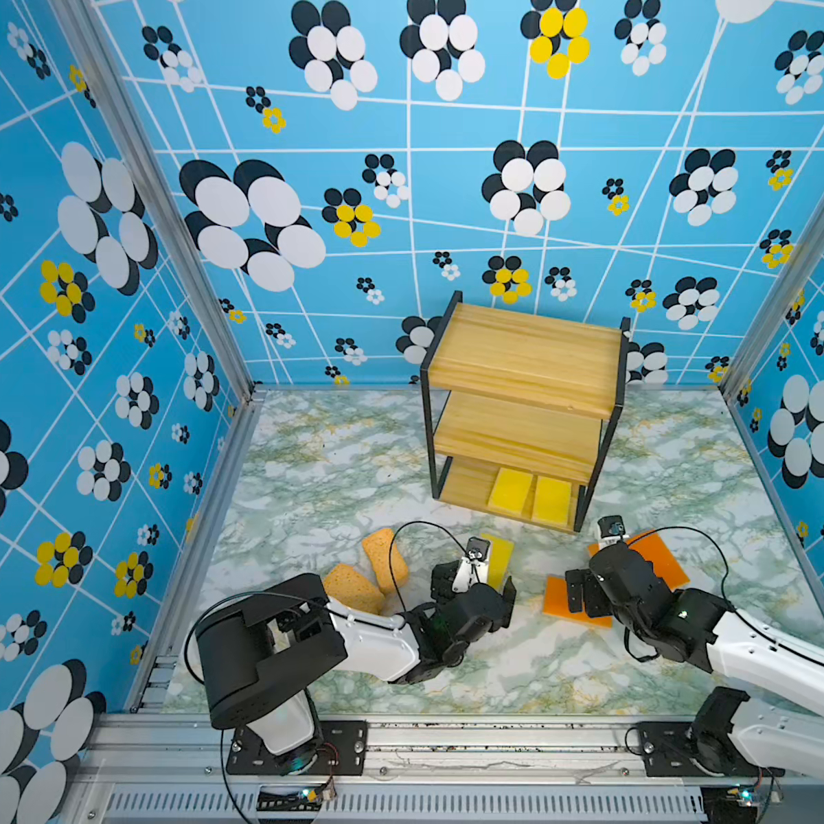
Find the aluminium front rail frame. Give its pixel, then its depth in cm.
(424, 768), 73.9 cm
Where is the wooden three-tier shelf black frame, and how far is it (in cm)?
(505, 389), 75.5 cm
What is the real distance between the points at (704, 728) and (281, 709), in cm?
53.4
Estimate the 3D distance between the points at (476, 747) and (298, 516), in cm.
52.5
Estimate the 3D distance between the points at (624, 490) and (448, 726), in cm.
55.8
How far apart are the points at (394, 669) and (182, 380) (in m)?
0.736
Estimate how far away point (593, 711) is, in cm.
78.8
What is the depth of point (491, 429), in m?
0.919
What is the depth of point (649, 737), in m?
0.755
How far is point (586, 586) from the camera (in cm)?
75.3
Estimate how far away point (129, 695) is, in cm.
85.0
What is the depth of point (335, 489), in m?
1.050
